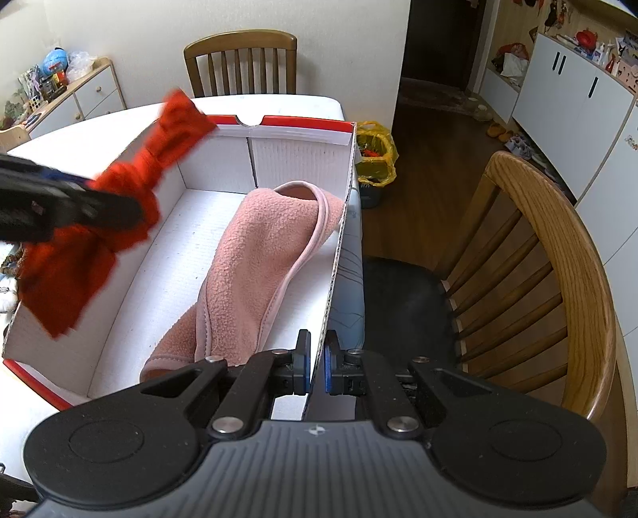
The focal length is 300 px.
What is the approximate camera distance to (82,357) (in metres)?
0.201

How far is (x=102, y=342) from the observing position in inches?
9.11

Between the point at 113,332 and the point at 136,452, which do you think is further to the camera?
the point at 113,332

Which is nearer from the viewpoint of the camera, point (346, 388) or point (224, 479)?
point (224, 479)

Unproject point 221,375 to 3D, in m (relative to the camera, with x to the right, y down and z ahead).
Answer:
(-0.029, 0.030, 0.081)

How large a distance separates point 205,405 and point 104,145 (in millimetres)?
516

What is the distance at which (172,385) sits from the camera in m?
0.070

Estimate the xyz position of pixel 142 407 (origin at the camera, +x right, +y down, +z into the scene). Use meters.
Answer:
(-0.040, 0.030, 0.053)

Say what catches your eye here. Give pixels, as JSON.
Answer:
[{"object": "red bag", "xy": [134, 177]}, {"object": "yellow bin", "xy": [375, 159]}, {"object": "pink fleece cloth", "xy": [255, 259]}]

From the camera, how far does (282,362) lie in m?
0.103

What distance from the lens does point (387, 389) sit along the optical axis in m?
0.071

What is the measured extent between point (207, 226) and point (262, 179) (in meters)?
0.085

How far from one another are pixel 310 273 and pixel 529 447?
0.250 meters

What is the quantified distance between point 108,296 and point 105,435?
259 mm

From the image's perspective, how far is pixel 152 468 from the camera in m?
0.037

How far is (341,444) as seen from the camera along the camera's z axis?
50 millimetres

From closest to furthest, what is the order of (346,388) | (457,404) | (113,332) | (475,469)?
(475,469) < (457,404) < (346,388) < (113,332)

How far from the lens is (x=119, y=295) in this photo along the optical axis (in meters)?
0.257
